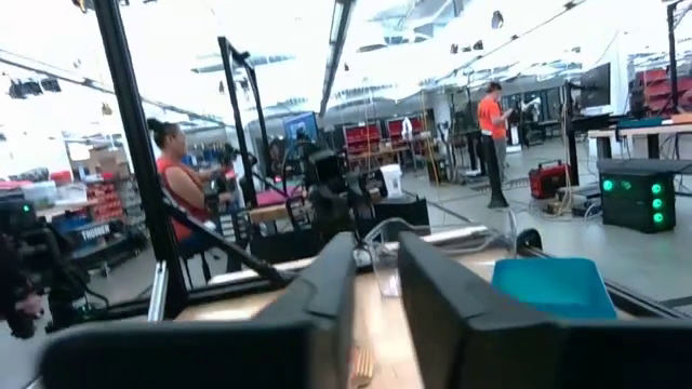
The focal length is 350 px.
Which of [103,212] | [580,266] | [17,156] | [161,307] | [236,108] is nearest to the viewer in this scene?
[580,266]

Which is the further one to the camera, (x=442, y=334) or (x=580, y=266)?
(x=580, y=266)

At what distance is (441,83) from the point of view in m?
5.12

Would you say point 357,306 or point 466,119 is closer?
point 357,306

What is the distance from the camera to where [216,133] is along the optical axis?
15.118ft

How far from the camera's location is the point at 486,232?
822 millimetres

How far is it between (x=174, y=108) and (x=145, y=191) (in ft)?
14.03

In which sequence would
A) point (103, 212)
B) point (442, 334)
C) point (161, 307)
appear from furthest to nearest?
point (103, 212)
point (161, 307)
point (442, 334)

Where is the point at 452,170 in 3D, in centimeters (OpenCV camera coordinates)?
(159.2, -33.3, 515.7)

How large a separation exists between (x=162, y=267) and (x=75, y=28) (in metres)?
5.17

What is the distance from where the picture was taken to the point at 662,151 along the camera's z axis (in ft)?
11.00

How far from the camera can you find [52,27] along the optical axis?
4091 millimetres

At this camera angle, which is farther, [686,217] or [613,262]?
[686,217]

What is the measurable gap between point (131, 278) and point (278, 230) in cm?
278.1

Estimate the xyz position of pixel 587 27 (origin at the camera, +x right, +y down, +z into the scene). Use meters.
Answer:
(2.864, -1.944, 4.082)

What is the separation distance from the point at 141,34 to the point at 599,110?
5.04m

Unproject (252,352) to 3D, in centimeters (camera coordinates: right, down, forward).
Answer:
(-0.9, 1.6, 3.5)

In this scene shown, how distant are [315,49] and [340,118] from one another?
3.152 ft

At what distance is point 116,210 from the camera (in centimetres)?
478.0

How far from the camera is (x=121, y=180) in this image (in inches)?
194.64

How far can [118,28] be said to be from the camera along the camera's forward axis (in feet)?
2.23

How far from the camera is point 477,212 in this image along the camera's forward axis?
4.21 meters

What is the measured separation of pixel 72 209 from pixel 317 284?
5.41 m
